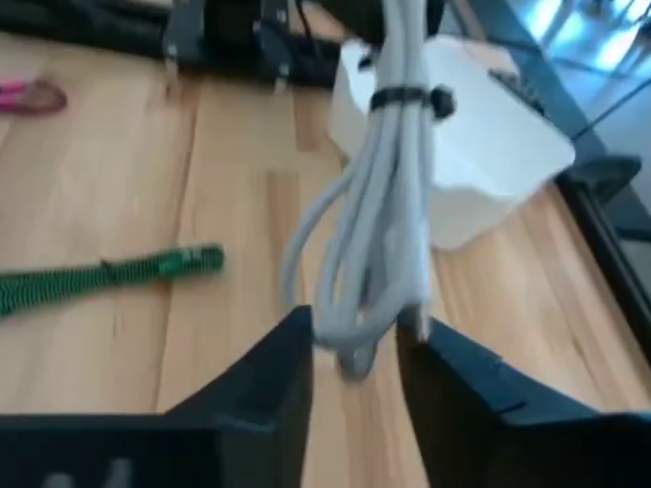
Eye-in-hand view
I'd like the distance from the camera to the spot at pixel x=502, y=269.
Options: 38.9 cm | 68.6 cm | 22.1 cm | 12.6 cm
38.9 cm
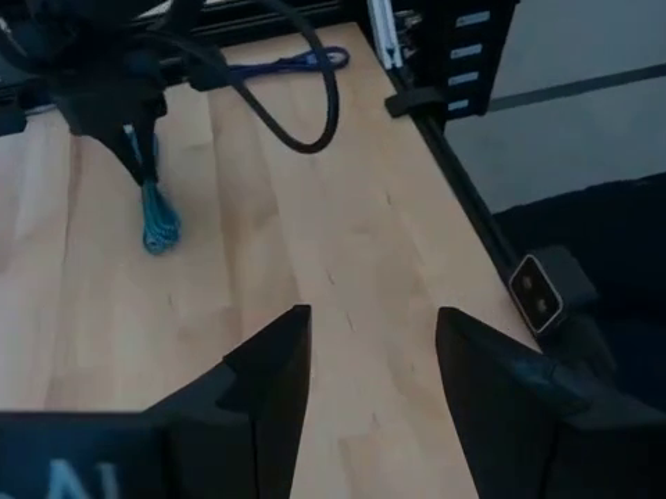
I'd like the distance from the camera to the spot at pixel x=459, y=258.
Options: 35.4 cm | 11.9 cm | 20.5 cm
35.4 cm
